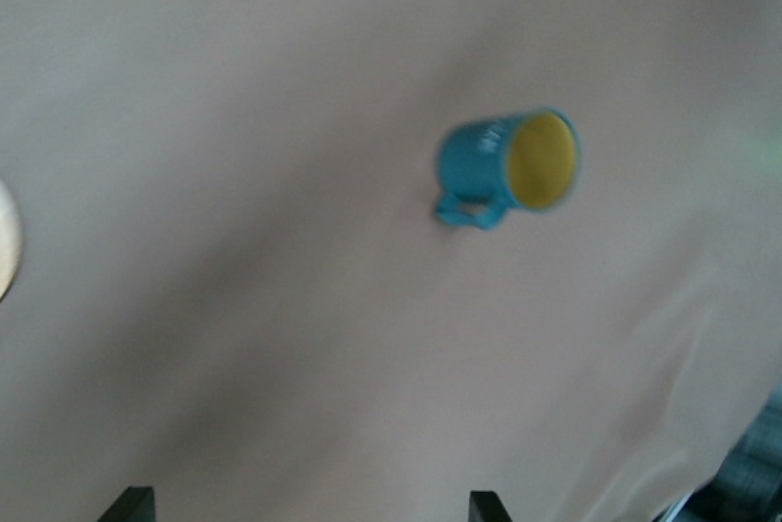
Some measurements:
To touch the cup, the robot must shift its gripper 11.5 centimetres right, 14.0 centimetres up and 27.8 centimetres forward.
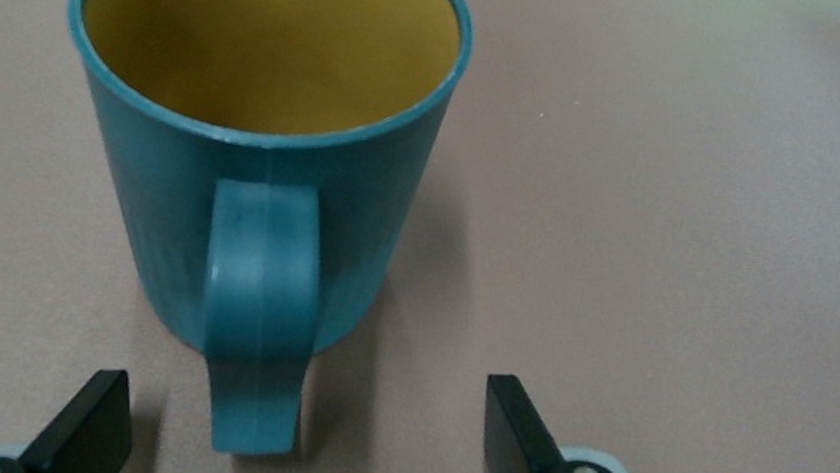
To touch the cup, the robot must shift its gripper 1.0 centimetres left, 9.0 centimetres up and 1.3 centimetres forward.
